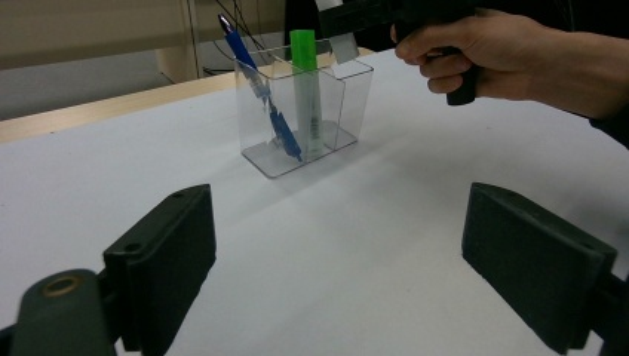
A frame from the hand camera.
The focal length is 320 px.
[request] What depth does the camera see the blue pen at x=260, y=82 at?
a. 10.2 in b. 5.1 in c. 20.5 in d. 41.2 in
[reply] a
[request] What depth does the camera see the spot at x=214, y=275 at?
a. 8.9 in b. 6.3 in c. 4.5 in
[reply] a
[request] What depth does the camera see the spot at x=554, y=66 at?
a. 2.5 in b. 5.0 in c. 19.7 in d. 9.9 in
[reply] d
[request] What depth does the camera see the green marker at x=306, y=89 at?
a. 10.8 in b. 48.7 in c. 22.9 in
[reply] a
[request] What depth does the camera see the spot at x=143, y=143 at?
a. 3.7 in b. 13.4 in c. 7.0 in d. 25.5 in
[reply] b
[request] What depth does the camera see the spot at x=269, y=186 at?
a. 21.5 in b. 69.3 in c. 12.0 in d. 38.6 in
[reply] c
